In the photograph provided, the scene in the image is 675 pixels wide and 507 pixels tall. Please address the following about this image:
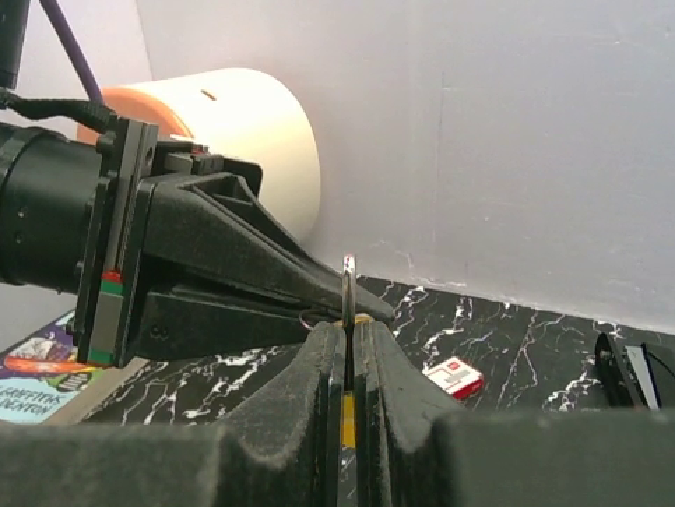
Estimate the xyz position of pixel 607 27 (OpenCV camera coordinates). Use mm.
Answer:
(246, -207, 489)

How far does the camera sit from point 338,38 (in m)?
0.62

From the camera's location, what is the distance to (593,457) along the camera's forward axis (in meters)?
0.03

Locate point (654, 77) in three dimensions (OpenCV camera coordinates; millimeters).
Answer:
(289, -160, 485)

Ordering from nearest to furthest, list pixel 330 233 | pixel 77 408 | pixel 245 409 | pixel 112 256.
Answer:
pixel 245 409, pixel 112 256, pixel 77 408, pixel 330 233

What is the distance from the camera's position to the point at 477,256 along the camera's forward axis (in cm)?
63.7

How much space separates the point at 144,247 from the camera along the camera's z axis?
16.5 cm

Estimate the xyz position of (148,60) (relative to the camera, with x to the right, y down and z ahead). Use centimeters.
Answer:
(-25.6, -26.2, 76.1)

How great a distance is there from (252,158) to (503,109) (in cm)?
26.4

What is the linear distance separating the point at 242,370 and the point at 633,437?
0.54m

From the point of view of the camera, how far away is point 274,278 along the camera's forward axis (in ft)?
0.55

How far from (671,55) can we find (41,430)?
1.874 feet

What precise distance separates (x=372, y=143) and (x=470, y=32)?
0.539 feet

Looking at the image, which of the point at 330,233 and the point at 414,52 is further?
the point at 330,233

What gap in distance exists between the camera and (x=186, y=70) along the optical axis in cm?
73.9

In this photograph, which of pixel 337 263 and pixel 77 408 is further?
pixel 337 263

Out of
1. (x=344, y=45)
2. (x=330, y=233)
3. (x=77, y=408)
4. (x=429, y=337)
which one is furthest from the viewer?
(x=330, y=233)

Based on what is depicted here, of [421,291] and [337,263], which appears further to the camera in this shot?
[337,263]

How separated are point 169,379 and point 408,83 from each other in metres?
0.40

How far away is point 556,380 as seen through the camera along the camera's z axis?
495 mm

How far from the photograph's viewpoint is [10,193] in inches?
7.39

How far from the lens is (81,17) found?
2.196 ft
